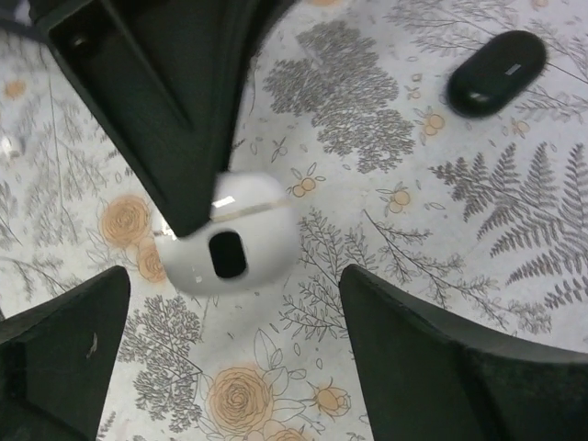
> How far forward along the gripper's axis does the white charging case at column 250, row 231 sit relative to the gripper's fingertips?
0.6 centimetres.
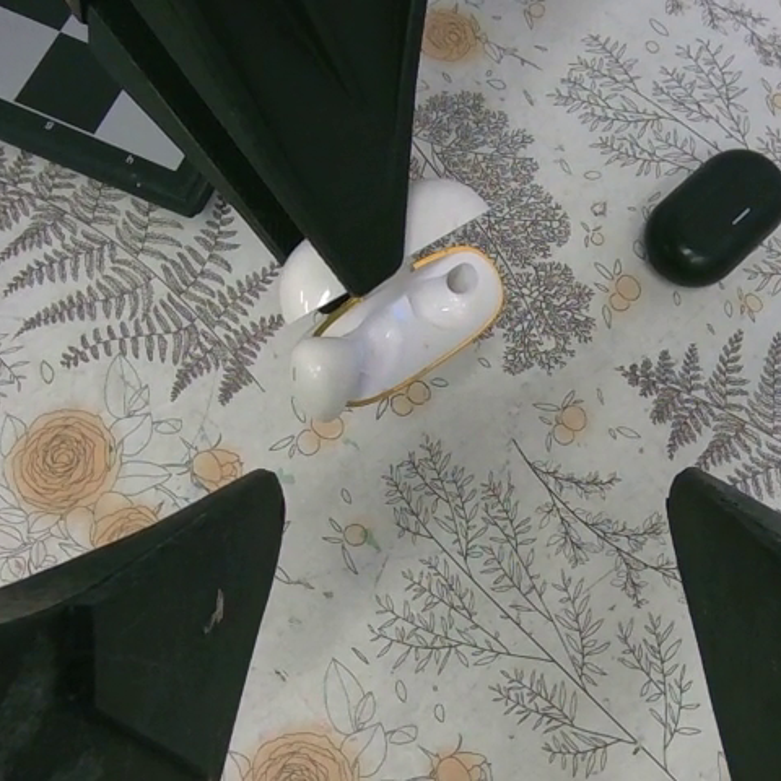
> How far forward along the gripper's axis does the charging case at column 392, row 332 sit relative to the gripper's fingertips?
3.5 centimetres.
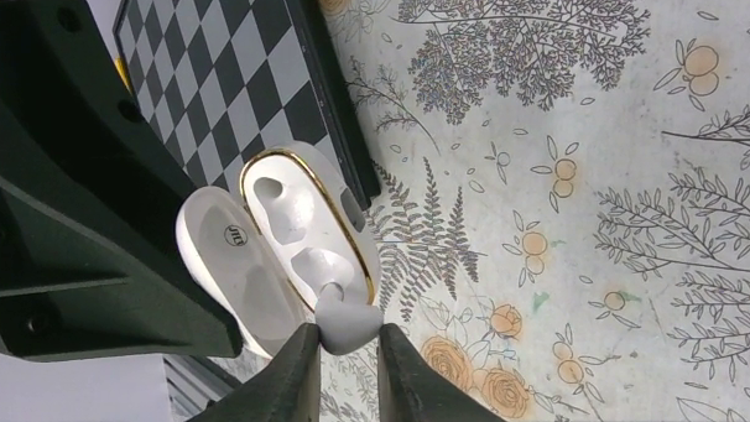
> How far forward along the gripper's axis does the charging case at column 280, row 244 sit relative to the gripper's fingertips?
1.9 centimetres.
